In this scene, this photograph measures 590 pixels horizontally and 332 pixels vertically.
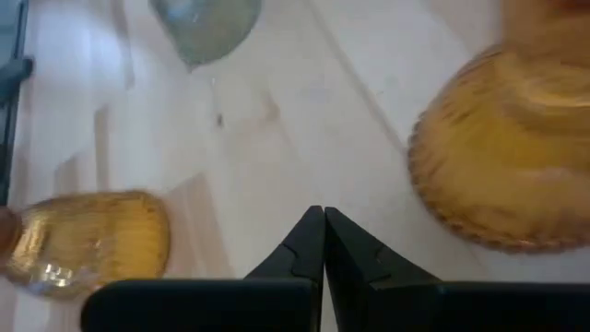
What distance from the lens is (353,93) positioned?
142mm

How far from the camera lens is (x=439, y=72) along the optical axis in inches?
5.06

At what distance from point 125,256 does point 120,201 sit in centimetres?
3.2

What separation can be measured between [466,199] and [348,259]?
0.061m

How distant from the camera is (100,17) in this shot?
0.899ft

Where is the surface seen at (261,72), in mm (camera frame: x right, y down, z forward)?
(-20, -54, 171)

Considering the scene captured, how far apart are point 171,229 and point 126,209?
28mm

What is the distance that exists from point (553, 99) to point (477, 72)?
2.7cm

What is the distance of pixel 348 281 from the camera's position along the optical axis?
0.070 m

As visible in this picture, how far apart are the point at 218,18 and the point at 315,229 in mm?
176

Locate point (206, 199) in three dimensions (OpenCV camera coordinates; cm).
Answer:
(-4.7, 1.6, 15.8)

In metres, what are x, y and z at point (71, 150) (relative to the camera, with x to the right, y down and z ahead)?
(-0.168, -0.013, 0.224)

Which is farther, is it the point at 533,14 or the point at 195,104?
the point at 195,104

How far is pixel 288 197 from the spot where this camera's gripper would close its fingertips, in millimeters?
33

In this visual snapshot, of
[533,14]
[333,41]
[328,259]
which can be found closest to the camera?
[328,259]

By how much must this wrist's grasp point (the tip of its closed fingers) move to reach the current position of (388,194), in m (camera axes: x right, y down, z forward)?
(0.027, -0.008, 0.012)

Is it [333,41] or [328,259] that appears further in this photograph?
[333,41]

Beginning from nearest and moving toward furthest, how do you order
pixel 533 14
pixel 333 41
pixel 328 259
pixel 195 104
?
pixel 328 259 < pixel 533 14 < pixel 333 41 < pixel 195 104

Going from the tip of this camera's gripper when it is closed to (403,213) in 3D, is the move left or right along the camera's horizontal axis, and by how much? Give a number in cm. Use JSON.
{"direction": "right", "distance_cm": 3.1}

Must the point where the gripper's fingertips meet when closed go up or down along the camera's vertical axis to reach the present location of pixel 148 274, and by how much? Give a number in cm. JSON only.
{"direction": "down", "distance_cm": 3.5}

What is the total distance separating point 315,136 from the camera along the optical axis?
143mm

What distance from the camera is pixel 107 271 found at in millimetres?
153

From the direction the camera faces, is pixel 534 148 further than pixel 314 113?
No

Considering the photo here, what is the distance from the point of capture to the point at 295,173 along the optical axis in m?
0.141

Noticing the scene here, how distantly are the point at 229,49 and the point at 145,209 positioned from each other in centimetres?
10.8

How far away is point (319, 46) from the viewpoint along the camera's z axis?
0.160 meters

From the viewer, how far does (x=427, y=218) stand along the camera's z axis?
0.113m
